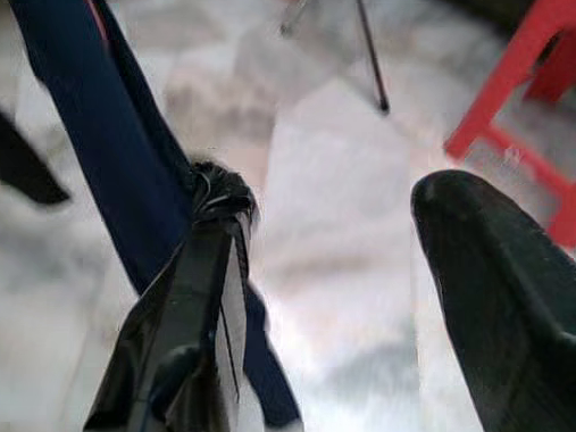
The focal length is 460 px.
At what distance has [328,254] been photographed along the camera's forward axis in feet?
3.00

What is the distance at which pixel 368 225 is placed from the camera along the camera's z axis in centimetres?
95.0

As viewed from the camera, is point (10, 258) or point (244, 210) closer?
point (244, 210)

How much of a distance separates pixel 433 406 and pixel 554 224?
1.408ft

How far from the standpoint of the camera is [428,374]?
0.80 metres

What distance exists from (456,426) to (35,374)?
706mm

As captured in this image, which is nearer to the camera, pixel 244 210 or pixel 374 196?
pixel 244 210

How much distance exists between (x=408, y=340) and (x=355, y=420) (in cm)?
16.8

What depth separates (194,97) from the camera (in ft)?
3.73

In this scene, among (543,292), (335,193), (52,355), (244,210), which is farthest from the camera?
(335,193)

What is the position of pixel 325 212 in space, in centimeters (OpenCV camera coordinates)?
(7.7, -0.9, 96.3)

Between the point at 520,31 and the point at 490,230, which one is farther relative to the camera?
the point at 520,31

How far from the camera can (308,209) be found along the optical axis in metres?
0.96

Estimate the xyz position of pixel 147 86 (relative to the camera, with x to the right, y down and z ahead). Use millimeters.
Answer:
(-69, -63, 221)

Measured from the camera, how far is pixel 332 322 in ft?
2.77

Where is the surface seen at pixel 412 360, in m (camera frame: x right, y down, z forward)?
(0.214, 0.249, 0.815)

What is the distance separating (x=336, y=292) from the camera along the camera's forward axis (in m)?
0.88

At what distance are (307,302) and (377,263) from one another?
0.16 m

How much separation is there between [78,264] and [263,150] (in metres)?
0.46

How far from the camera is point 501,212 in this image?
78 millimetres

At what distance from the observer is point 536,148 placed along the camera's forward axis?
1.07 meters

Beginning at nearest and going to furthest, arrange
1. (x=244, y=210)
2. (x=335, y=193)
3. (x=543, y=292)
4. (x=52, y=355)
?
(x=543, y=292)
(x=244, y=210)
(x=52, y=355)
(x=335, y=193)

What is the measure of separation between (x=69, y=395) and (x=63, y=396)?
11 millimetres
